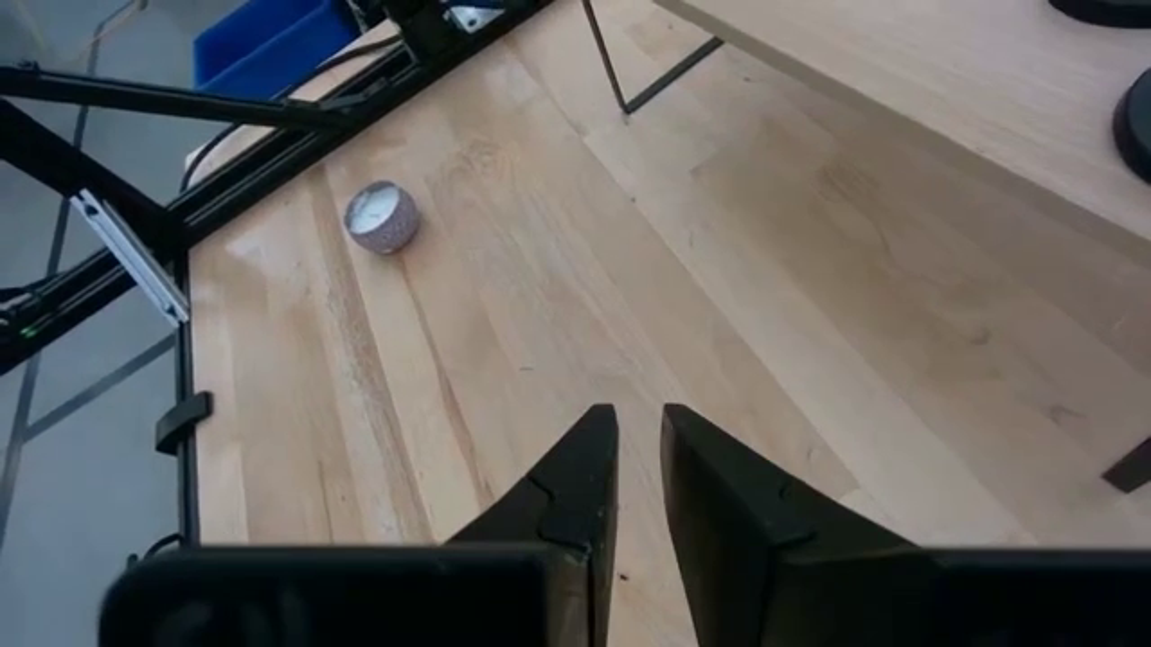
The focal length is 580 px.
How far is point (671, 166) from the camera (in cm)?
44.9
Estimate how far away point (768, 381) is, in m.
0.343
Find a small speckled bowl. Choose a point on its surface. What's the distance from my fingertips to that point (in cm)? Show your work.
Where the fingertips would meet: pixel (634, 424), depth ≈ 10.9 cm
Small speckled bowl: pixel (382, 214), depth ≈ 49.4 cm
Forward = object depth - fingertip depth = 49.4 - 10.9 = 38.5 cm
Right of the fingertips ≈ -17.8 cm
Down from the fingertips ≈ -11.3 cm
Distance = √(forward² + right² + down²) = √(38.5² + (-17.8)² + (-11.3)²) = 43.9 cm
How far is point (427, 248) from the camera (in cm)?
50.5
